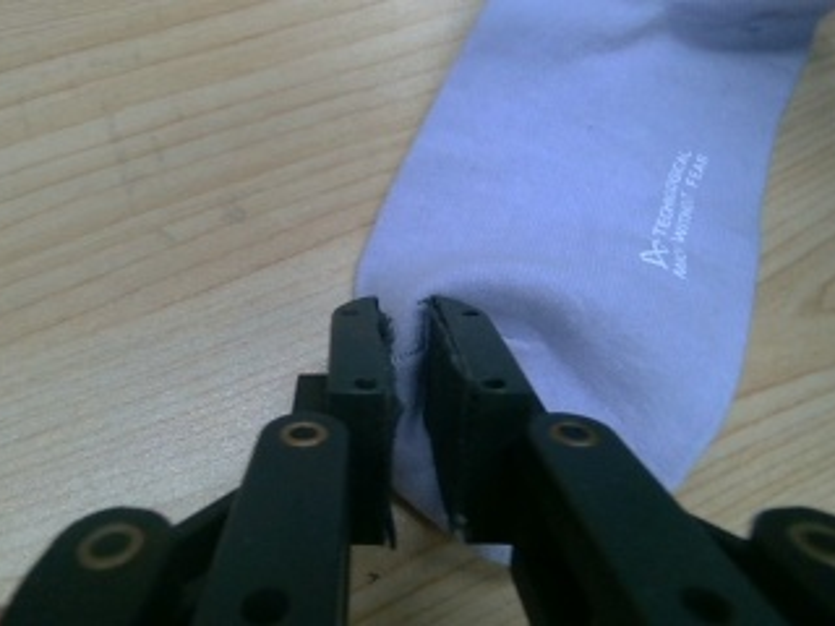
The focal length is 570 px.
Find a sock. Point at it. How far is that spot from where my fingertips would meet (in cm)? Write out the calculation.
Where the fingertips would meet: at (392, 350), depth ≈ 11.4 cm
Sock: at (570, 217), depth ≈ 11.6 cm
Ahead = object depth - fingertip depth = 11.6 - 11.4 = 0.2 cm
Right of the fingertips ≈ 3.7 cm
Down from the fingertips ≈ -2.7 cm
Total distance = √(ahead² + right² + down²) = √(0.2² + 3.7² + (-2.7)²) = 4.6 cm
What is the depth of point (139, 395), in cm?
11.4
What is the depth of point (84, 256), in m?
0.124
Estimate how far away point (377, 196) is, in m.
0.131
